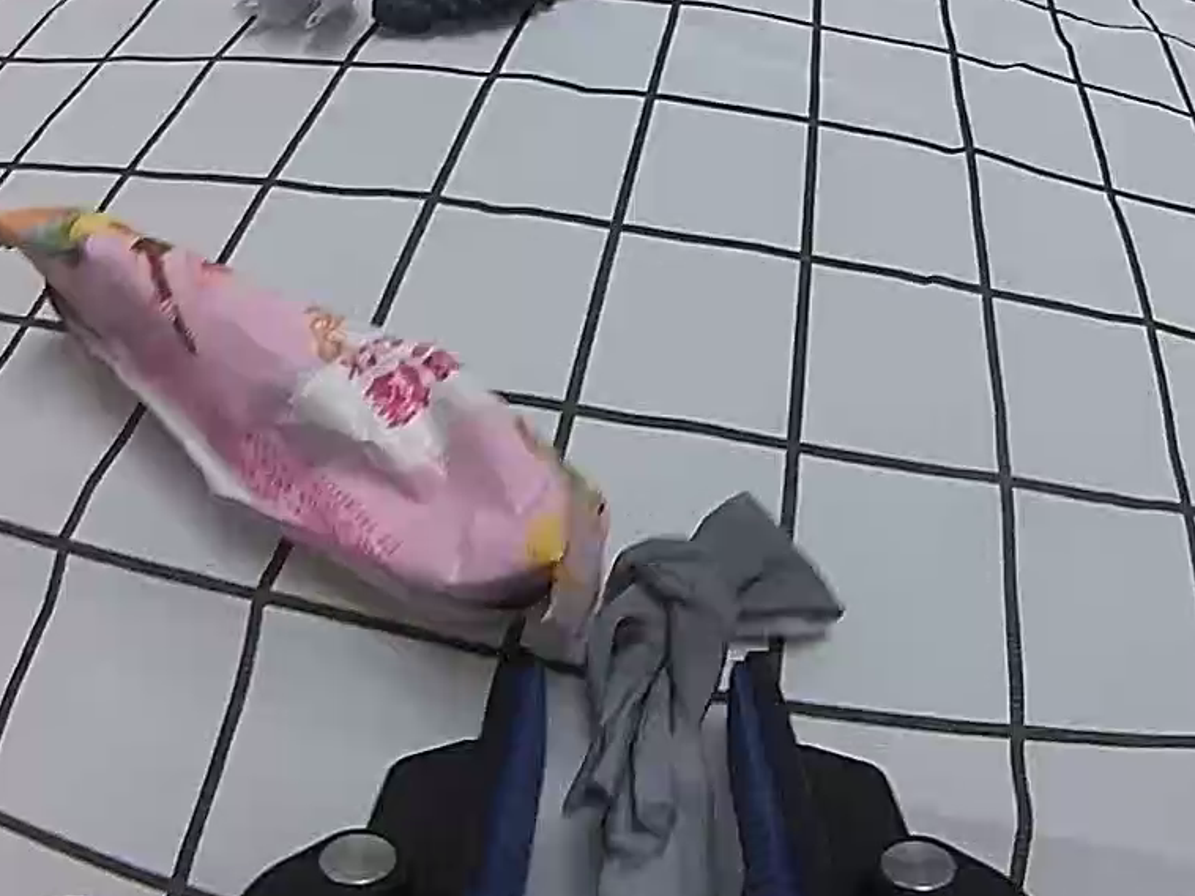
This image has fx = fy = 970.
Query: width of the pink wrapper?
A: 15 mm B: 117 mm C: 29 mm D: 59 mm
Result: C: 29 mm
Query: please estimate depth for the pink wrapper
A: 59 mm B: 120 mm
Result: B: 120 mm
